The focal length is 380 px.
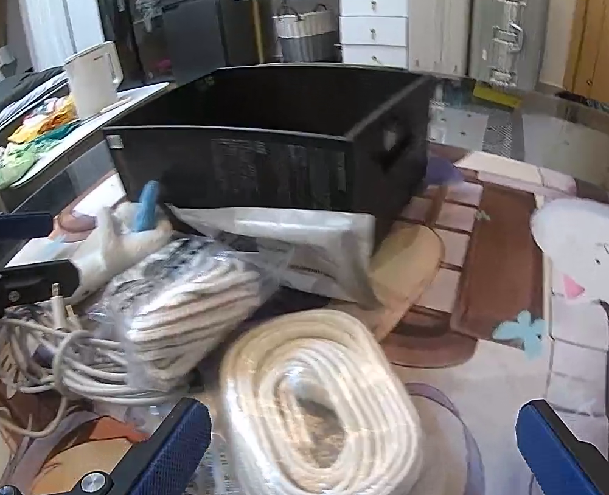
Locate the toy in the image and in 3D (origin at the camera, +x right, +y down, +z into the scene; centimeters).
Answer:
[121,238], at (-10.3, -0.8, 19.3)

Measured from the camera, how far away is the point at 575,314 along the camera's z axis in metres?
0.143

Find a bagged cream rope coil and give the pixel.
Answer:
(322, 414)

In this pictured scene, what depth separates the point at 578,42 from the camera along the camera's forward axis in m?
1.454

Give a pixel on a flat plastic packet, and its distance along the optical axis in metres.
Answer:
(298,244), 0.125 metres

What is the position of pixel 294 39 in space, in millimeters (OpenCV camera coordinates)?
(-95, -1153, 1843)

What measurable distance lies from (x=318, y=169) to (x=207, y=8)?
2326 millimetres

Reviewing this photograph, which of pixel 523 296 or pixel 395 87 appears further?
pixel 395 87

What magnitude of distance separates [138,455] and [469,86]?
1.865 ft

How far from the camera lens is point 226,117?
0.297m

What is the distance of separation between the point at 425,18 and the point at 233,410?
6.122 feet

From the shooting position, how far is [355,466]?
88 mm

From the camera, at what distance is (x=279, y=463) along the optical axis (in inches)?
3.61

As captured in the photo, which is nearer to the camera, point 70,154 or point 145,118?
point 145,118

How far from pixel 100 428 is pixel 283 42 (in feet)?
7.106

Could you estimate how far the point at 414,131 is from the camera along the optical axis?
0.642ft

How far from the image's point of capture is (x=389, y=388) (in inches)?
4.27

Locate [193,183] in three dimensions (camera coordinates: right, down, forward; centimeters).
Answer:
(-5.9, -3.5, 19.2)

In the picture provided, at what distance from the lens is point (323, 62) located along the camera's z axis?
194.9 cm

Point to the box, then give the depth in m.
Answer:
(274, 152), 0.152 m

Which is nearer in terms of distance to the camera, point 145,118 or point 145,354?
point 145,354
